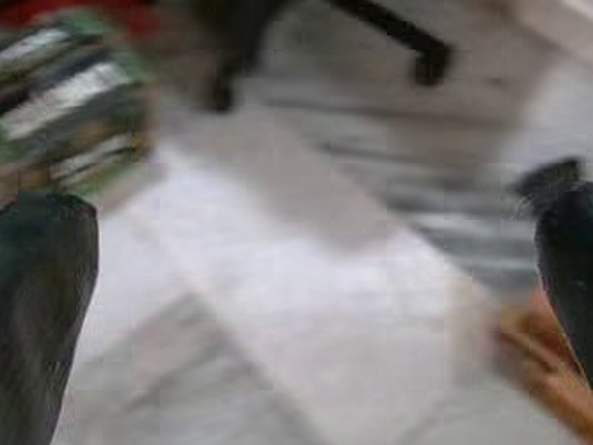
Input: Of the point at (419, 199) and the point at (173, 334), which one is farther from the camera?
Output: The point at (419, 199)
Input: Distance of the point at (276, 309) from the lens? Round it.
Output: ~0.91 meters
Input: Find the distance between the point at (419, 199) and the point at (173, 334). Round it.
Output: ~0.39 meters
Input: need distance the point at (189, 176) to the point at (503, 323)
Round it.
Output: ~0.46 meters
